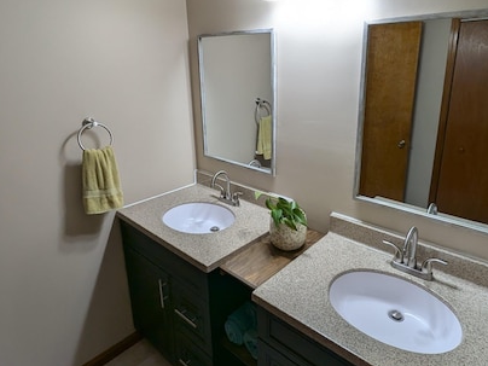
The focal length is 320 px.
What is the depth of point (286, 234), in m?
1.387
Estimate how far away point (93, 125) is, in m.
1.578
